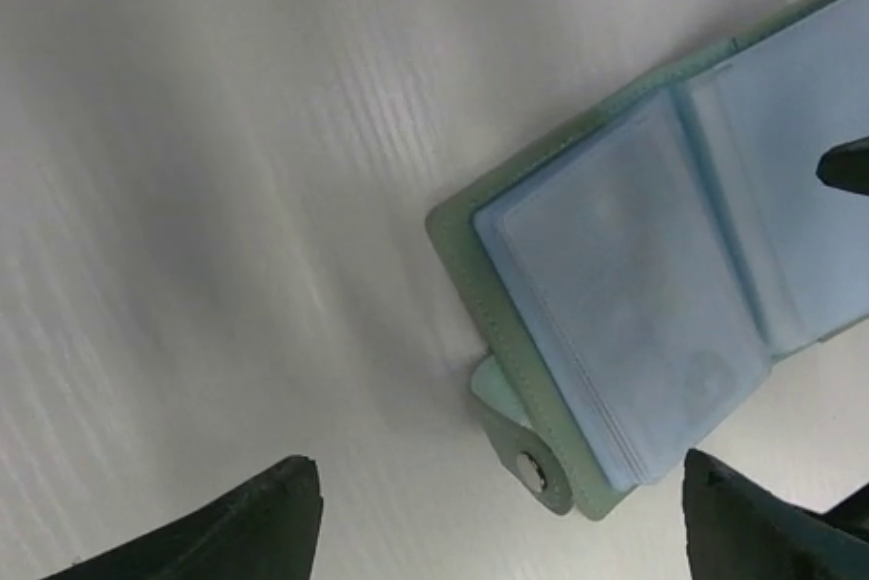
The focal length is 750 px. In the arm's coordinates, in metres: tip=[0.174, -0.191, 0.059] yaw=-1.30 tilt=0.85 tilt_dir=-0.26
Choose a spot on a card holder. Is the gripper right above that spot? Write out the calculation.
Card holder: at (544, 423)
Going straight down, the gripper lands at: (408, 426)
Gap right in the picture: about 0.039 m
Gap up in the picture: about -0.002 m
Picture right, in the arm's axes = (cos(yaw), sin(yaw)) = (cos(-1.30), sin(-1.30)) = (0.267, -0.964)
Picture up, in the arm's axes = (-sin(yaw), cos(yaw)) = (0.964, 0.267)
Move = gap right * picture right + gap up * picture up = 0.039 * (0.267, -0.964) + (-0.002) * (0.964, 0.267) = (0.008, -0.038) m
Goal = tip + move = (0.174, -0.191) + (0.008, -0.038) = (0.182, -0.229) m
Length of the move = sqrt(0.008^2 + (-0.038)^2) = 0.039 m
Lined up (within 0.02 m)? 0.039 >= 0.02, so no
